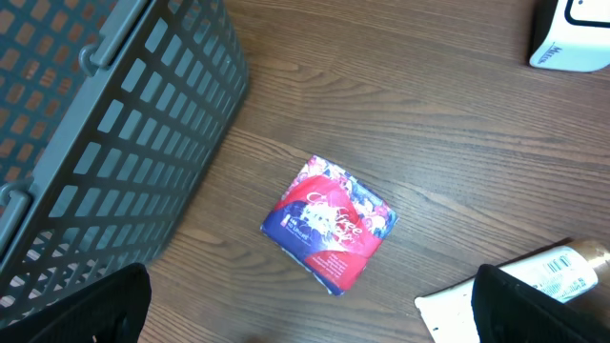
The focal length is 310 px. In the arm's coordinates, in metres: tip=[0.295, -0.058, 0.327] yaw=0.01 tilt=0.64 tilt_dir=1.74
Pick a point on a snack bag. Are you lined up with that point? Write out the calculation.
Snack bag: pixel (329, 223)
Going straight down, the gripper lands at: (331, 240)
Gap right in the image ≈ -0.003 m
Gap up in the image ≈ 0.021 m
Image right, in the arm's axes = (cos(yaw), sin(yaw)) = (cos(0.01), sin(0.01)) = (1.000, 0.010)
Image up, in the arm's axes = (-sin(yaw), cos(yaw)) = (-0.010, 1.000)
Move = gap right × image right + gap up × image up = -0.003 × (1.000, 0.010) + 0.021 × (-0.010, 1.000) = (-0.003, 0.021) m
Goal = tip + move = (0.295, -0.058) + (-0.003, 0.021) = (0.292, -0.037) m
Length of the move = √((-0.003)² + 0.021²) = 0.021 m
Lined up (within 0.02 m)? 0.021 ≥ 0.02, so no
